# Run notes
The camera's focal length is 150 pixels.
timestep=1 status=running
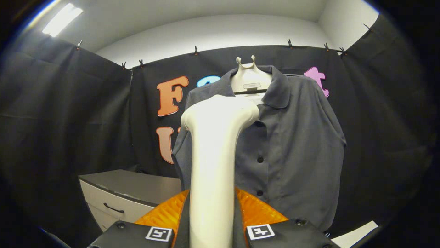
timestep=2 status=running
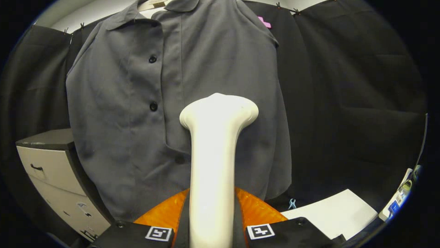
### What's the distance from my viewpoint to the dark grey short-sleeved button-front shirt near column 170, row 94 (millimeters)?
235

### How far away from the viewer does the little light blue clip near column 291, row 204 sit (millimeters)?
993

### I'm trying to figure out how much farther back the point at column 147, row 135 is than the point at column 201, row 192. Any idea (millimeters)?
129

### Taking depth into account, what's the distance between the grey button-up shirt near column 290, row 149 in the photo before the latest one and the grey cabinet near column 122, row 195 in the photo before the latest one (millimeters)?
554

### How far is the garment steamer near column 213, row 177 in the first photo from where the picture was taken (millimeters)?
109

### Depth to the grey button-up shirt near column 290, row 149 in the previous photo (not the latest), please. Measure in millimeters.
340

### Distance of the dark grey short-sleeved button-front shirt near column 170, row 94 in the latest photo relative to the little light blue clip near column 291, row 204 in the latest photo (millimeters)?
1322

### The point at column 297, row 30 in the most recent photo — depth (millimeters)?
908

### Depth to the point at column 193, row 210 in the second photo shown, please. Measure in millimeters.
92

